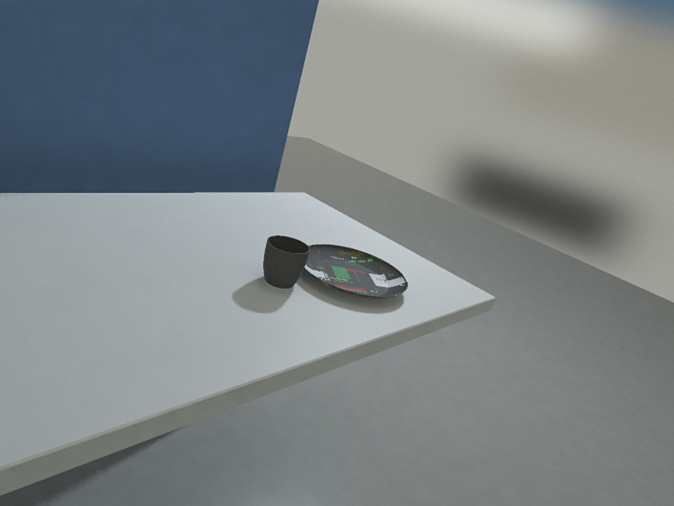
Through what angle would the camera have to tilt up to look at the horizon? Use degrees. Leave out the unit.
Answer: 20
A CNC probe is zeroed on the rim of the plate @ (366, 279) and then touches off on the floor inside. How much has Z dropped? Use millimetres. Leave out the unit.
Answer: 17
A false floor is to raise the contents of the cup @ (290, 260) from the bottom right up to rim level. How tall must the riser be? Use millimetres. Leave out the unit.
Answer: 62
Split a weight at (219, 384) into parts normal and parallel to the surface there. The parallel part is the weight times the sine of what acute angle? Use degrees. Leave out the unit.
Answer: 0
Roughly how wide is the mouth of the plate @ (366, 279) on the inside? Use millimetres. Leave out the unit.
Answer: 194
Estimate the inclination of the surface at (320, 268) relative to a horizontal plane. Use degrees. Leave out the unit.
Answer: 0
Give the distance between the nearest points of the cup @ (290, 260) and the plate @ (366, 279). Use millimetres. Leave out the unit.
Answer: 14
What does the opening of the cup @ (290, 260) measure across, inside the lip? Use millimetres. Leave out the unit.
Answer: 64
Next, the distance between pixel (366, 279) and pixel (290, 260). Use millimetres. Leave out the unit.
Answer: 189
